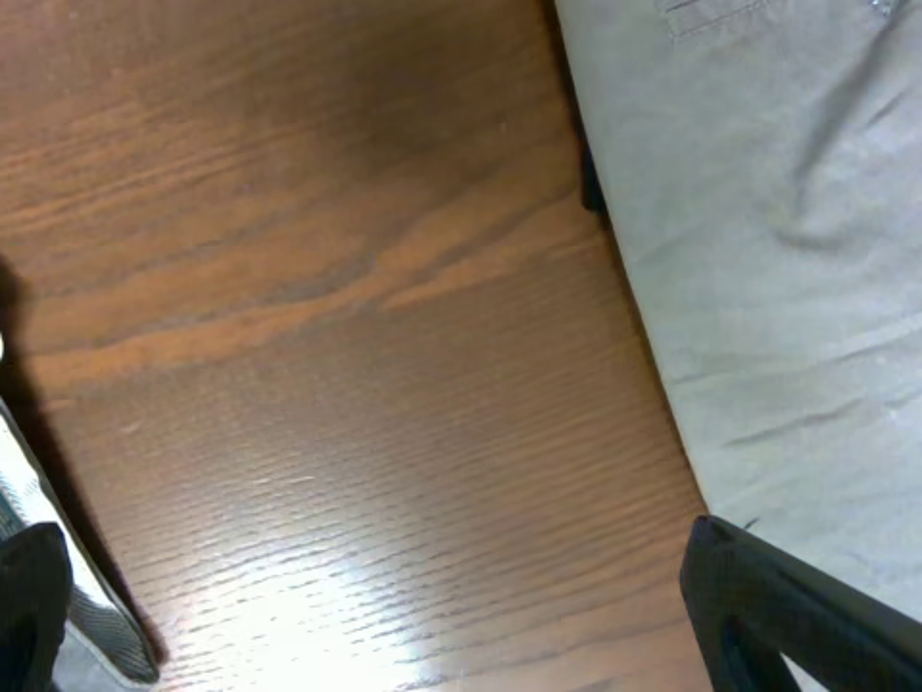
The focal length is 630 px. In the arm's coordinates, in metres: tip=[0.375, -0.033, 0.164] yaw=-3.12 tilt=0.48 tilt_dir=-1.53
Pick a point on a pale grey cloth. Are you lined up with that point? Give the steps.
Pale grey cloth: pixel (788, 114)
Where the gripper would land: (376, 444)
Offset right in the image ≈ 0.151 m
Offset up in the image ≈ 0.126 m
Image right, in the arm's axes = (cos(yaw), sin(yaw)) = (cos(-3.12), sin(-3.12)) = (-1.000, -0.022)
Image up, in the arm's axes = (-sin(yaw), cos(yaw)) = (0.022, -1.000)
Move = offset right × image right + offset up × image up = 0.151 × (-1.000, -0.022) + 0.126 × (0.022, -1.000) = (-0.148, -0.129) m
Target = tip + move = (0.375, -0.033) + (-0.148, -0.129) = (0.227, -0.162) m
Distance to move = √((-0.148)² + (-0.129)²) = 0.196 m
Lined up (within 0.02 m)? 0.196 ≥ 0.02, so no
